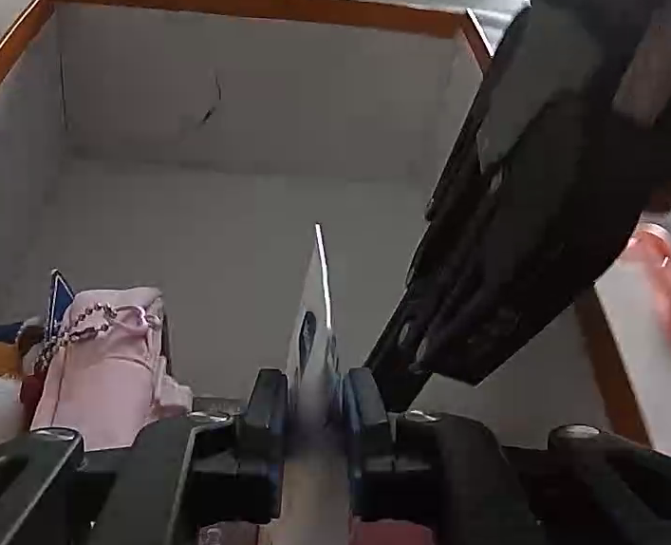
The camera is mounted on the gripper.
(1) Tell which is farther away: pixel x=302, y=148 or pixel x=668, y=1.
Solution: Pixel x=302, y=148 is further away.
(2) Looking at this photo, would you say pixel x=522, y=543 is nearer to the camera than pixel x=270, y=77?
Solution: Yes.
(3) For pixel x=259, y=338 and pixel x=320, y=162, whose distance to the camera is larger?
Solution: Pixel x=320, y=162 lies farther out.
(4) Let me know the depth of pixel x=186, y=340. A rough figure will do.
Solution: Close to 11 inches.
